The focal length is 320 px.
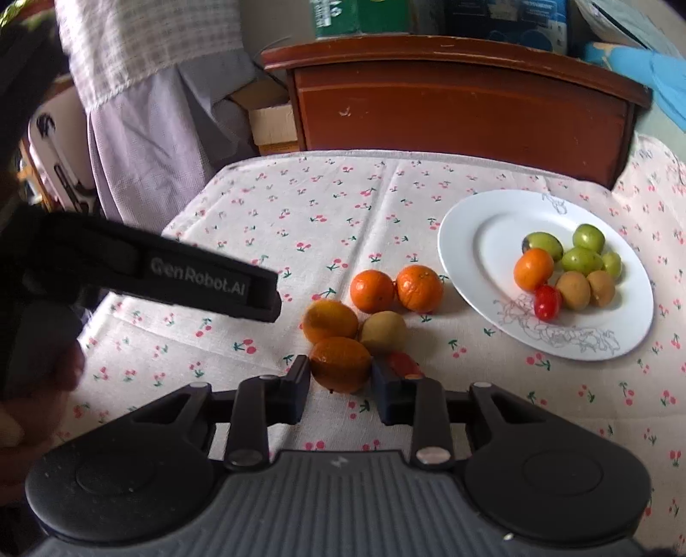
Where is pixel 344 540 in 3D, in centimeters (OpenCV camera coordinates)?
(0.1, 3.8, 3.7)

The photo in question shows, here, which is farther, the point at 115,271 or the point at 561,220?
the point at 561,220

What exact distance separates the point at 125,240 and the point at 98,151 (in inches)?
23.42

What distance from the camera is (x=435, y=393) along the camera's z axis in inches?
3.33

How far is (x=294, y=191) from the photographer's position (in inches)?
14.13

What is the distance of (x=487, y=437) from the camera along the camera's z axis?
0.063m

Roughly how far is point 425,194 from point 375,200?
55mm

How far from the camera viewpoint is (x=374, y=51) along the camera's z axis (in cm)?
27.5

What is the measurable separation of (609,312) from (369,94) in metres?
0.338

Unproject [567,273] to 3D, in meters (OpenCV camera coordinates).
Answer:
(0.162, -0.011, 0.185)

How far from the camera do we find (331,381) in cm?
14.0

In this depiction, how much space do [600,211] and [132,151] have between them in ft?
2.455

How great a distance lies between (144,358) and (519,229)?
1.104 feet

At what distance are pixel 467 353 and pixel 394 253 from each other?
107mm

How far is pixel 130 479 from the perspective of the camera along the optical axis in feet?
0.138

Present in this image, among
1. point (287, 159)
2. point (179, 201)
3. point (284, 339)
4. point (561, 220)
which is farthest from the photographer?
point (179, 201)

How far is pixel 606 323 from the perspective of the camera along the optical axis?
0.555 feet

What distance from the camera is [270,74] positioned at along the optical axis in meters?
0.674

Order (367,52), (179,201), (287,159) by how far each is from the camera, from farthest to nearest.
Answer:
(179,201) > (287,159) > (367,52)

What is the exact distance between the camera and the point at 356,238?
0.280 metres

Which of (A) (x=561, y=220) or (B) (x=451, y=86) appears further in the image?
(B) (x=451, y=86)

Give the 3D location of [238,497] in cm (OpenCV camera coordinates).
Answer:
(-1.7, 3.6, 4.4)
